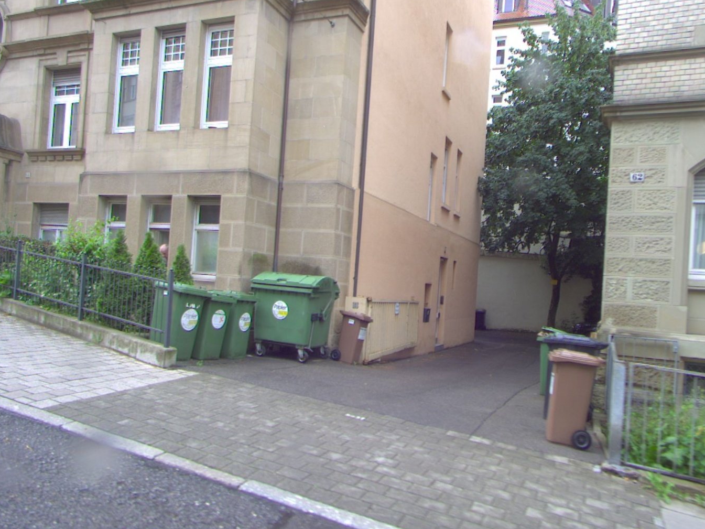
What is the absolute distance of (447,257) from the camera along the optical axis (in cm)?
1633

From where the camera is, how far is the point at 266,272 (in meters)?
9.93

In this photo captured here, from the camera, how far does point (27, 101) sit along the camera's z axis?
534 inches

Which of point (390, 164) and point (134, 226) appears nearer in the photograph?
point (134, 226)

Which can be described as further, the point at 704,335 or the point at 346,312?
the point at 346,312

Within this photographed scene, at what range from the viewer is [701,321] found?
7107 mm

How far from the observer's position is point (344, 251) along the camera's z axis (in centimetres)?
1000

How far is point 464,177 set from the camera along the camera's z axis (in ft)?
59.3

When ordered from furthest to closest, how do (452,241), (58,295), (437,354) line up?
(452,241)
(437,354)
(58,295)

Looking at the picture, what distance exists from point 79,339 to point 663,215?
8.75 metres

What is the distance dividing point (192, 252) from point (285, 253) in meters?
1.72

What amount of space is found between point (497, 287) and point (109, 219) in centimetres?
2087

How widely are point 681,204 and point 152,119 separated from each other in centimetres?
950

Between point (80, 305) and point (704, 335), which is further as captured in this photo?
point (80, 305)

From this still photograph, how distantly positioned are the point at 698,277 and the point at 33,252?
11.3 m

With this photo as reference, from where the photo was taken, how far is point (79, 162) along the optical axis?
12685 millimetres

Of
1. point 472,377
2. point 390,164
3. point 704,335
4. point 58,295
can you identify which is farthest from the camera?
point 390,164

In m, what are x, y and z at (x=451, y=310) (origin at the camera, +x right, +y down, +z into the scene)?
(3.30, 1.46, 16.99)

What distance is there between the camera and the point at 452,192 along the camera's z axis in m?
16.8

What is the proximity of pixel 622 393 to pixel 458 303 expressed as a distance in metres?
13.5

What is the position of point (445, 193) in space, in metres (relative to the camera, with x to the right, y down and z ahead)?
(3.04, -2.22, 16.58)

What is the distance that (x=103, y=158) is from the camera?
10.9 metres

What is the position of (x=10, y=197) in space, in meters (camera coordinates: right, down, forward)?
(-8.23, -1.55, 13.41)
